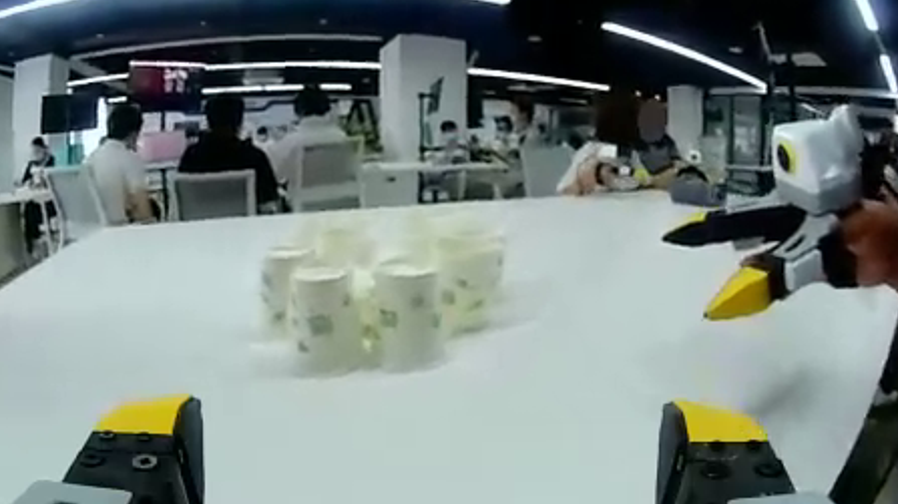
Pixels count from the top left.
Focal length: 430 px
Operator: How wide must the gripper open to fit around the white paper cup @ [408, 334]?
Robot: 0.053 m
